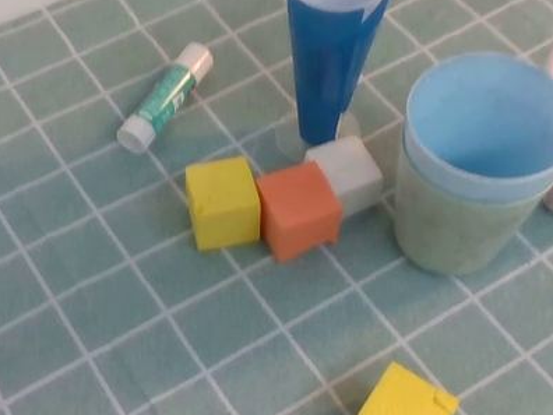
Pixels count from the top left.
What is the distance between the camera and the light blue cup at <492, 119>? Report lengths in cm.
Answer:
Roughly 44.1 centimeters
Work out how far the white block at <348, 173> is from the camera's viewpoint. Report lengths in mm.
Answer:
Roughly 469 millimeters
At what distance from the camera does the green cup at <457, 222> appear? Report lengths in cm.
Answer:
Roughly 41.3 centimeters
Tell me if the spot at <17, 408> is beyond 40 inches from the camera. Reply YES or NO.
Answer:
NO
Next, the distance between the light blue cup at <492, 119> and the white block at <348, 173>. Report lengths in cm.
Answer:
Roughly 7.9 centimeters
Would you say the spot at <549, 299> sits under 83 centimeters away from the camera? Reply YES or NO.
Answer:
YES
